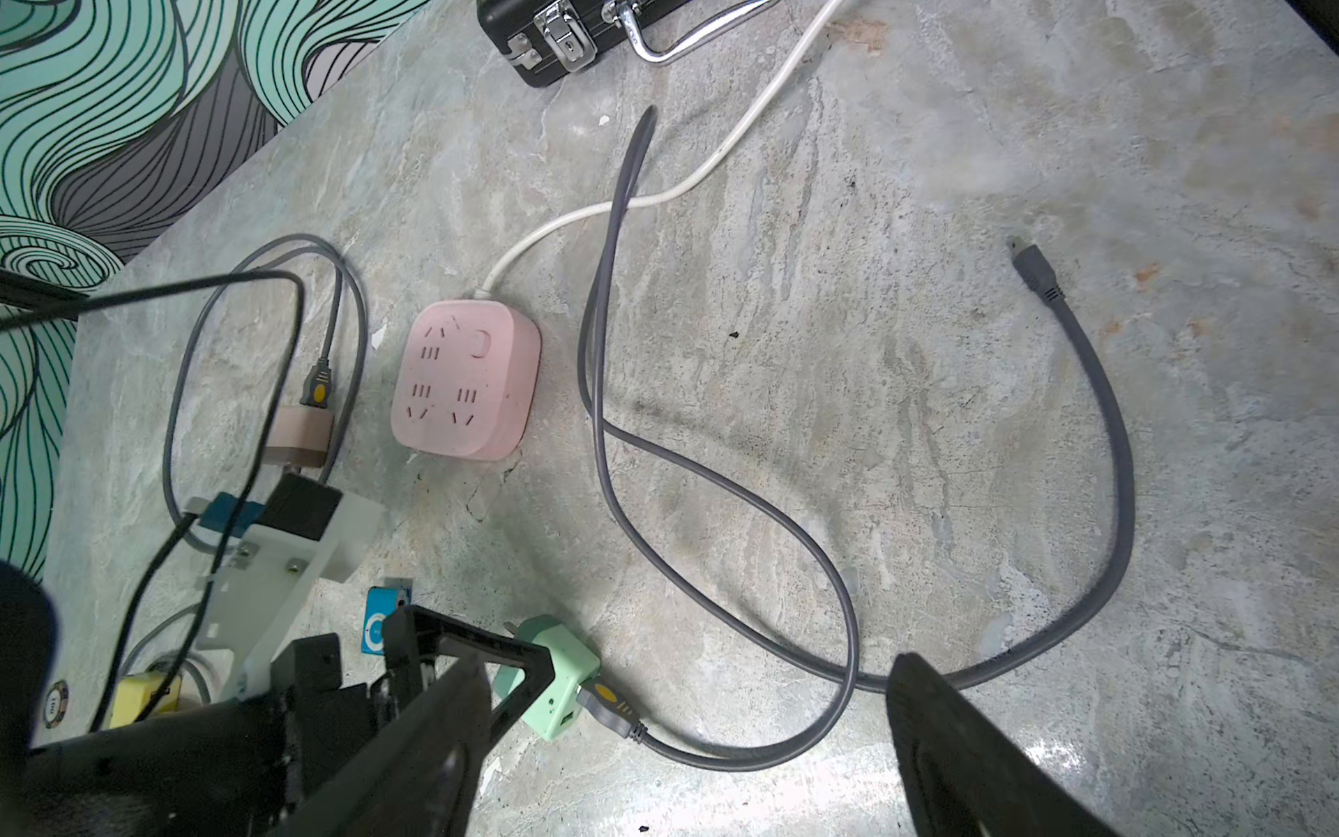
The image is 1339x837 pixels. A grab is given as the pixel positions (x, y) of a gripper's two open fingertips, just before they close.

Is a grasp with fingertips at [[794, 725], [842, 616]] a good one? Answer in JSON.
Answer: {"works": false, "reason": "slips"}

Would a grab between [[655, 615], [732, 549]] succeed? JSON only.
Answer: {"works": true}

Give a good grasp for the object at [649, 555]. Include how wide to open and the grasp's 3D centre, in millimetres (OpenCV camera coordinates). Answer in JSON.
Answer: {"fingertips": [[714, 636], [741, 589]], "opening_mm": 27, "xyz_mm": [24, 95, 242]}

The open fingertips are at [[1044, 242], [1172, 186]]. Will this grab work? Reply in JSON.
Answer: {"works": false, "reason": "misses"}

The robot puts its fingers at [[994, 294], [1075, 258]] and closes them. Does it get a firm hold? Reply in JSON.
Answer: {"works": true}

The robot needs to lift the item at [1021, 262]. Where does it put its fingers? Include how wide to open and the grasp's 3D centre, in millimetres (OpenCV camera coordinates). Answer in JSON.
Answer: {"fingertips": [[1001, 295], [1071, 262]], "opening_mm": 31, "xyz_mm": [169, -60, 224]}

